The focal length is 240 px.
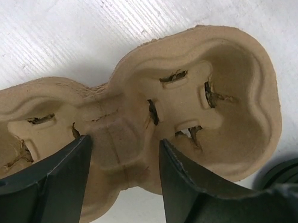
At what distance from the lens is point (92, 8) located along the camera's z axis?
186 millimetres

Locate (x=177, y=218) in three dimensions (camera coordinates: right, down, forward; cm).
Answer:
(1.0, 3.9, 8.6)

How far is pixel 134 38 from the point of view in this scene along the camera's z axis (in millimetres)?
195

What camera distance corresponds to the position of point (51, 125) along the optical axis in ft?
0.598

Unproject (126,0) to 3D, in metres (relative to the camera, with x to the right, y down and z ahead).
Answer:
(-0.018, -0.089, 0.187)

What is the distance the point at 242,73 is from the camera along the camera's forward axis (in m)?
0.152

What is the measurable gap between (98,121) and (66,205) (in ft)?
0.207

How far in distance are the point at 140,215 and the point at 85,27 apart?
192mm

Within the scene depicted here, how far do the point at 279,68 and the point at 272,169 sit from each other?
96 mm

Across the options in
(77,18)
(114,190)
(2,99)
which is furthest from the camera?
(77,18)

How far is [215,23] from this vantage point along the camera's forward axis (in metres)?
0.199

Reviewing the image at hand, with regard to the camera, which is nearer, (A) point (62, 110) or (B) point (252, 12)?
(A) point (62, 110)

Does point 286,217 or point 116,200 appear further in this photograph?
point 116,200

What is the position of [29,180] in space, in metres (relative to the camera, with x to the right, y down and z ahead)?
(-0.039, 0.023, 0.074)

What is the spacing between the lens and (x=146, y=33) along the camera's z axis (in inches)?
7.69

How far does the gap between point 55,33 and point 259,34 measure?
171 millimetres

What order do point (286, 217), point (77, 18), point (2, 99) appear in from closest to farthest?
1. point (286, 217)
2. point (2, 99)
3. point (77, 18)

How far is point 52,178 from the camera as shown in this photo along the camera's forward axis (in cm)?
7.9

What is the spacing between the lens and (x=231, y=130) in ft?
0.593

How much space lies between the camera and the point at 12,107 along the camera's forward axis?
0.137 meters

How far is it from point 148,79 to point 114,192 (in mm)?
85

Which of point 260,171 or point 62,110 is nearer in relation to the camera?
point 62,110

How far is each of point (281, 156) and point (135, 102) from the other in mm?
169
